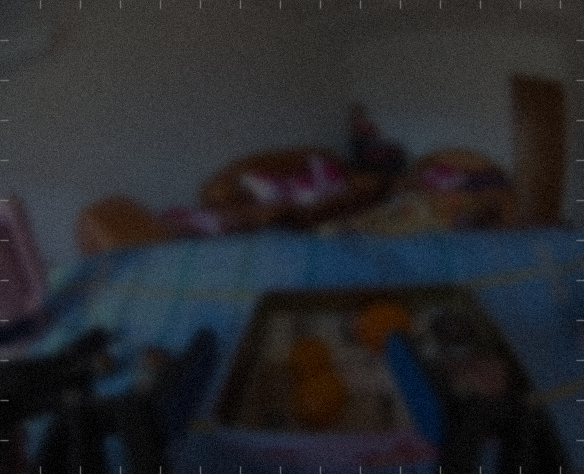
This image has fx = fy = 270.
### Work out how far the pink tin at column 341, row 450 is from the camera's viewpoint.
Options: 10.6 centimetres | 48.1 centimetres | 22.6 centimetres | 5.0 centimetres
10.6 centimetres

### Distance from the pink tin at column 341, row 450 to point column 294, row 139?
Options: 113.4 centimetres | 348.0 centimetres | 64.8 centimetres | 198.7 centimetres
348.0 centimetres

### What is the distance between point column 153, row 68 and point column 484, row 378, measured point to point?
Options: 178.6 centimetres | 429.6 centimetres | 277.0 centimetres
277.0 centimetres

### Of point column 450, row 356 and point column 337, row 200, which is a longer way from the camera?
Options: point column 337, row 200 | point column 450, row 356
point column 337, row 200

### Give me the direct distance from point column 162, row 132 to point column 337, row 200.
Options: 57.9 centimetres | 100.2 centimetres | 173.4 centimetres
173.4 centimetres

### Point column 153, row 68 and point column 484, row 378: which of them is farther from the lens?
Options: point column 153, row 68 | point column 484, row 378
point column 153, row 68

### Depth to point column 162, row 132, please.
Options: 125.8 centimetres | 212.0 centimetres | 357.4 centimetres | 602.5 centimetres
212.0 centimetres

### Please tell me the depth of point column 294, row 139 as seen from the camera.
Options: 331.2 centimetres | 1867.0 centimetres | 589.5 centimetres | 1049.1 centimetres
331.2 centimetres

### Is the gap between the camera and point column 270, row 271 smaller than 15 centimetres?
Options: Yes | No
No

